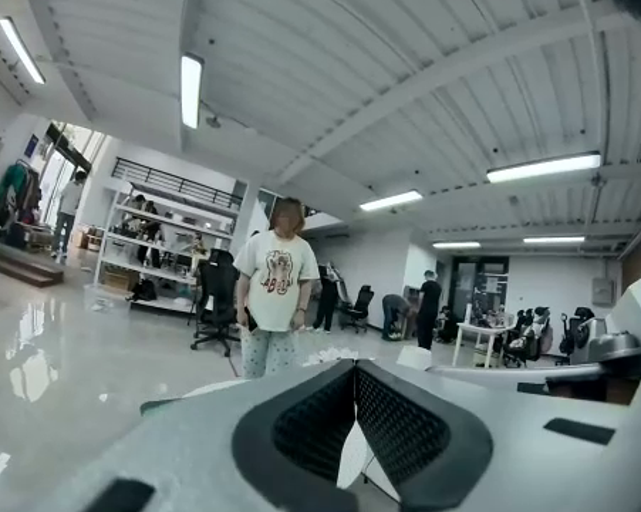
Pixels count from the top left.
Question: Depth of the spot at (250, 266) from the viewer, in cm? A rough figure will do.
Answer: 141 cm

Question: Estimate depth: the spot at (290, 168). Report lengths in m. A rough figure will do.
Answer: 3.75 m

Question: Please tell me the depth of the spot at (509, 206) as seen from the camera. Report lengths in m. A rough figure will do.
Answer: 2.93 m

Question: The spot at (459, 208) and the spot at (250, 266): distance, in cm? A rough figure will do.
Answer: 402 cm

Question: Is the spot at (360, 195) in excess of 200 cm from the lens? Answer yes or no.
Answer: yes

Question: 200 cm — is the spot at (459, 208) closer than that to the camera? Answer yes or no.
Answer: no

